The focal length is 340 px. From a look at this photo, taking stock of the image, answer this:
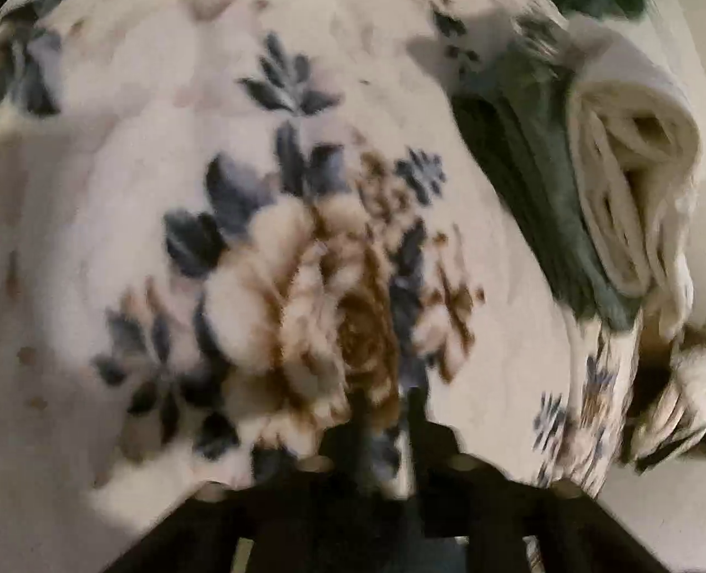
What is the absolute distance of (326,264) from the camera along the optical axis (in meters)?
0.132

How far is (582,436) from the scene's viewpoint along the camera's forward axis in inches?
12.16

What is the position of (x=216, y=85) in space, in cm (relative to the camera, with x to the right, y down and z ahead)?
(-5.3, -7.6, 10.5)

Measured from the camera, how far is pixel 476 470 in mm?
75

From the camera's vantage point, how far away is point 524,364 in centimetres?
21.8

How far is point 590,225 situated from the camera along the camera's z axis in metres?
0.185

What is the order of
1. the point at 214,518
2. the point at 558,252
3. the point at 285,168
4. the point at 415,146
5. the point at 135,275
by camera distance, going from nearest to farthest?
1. the point at 214,518
2. the point at 135,275
3. the point at 285,168
4. the point at 415,146
5. the point at 558,252

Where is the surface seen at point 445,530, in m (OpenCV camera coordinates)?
(0.023, 0.064, 0.070)

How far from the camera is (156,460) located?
0.296 ft

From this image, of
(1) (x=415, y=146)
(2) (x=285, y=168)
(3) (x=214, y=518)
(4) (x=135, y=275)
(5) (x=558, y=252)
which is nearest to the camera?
(3) (x=214, y=518)

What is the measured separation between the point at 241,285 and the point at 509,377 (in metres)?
0.180

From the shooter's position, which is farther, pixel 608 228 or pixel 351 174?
pixel 608 228

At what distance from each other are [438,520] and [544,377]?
0.213m

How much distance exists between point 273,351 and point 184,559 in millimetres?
78

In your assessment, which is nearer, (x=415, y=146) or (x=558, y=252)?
(x=415, y=146)

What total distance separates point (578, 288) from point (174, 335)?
290 mm

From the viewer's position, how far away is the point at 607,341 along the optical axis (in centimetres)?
37.1

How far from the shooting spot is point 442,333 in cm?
16.8

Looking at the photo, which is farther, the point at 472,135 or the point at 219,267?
the point at 472,135

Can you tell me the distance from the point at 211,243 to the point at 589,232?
0.226 m

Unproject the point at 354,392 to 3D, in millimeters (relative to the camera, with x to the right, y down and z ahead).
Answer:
(0, 43, 135)

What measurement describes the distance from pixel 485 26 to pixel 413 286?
0.262 metres

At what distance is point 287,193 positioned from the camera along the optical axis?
4.85 inches
